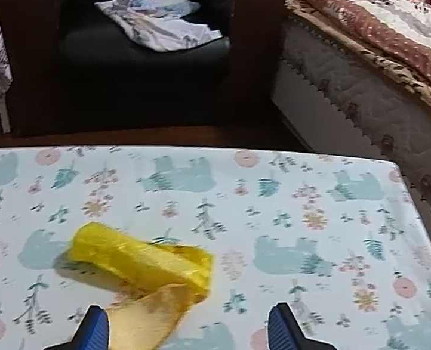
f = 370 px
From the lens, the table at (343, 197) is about 34 centimetres away.
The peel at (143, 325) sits 20 centimetres from the camera.
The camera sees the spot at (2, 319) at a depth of 19 centimetres.
